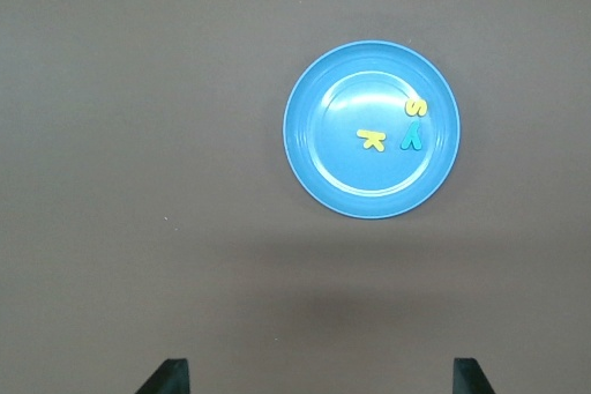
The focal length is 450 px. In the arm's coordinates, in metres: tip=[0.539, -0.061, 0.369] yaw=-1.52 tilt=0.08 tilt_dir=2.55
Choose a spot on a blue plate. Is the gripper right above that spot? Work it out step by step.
Blue plate: pixel (348, 164)
Going straight down, the gripper lands at: (357, 206)
Gap right in the picture: about -0.011 m
Gap up in the picture: about 0.047 m
Picture right, in the arm's axes = (cos(yaw), sin(yaw)) = (cos(-1.52), sin(-1.52)) = (0.051, -0.999)
Picture up, in the arm's axes = (-sin(yaw), cos(yaw)) = (0.999, 0.051)
Move = gap right * picture right + gap up * picture up = -0.011 * (0.051, -0.999) + 0.047 * (0.999, 0.051) = (0.046, 0.013) m
Goal = tip + move = (0.539, -0.061) + (0.046, 0.013) = (0.585, -0.048) m
Distance to move = sqrt(0.046^2 + 0.013^2) = 0.048 m
Lined up (within 0.02 m)? 0.048 >= 0.02, so no
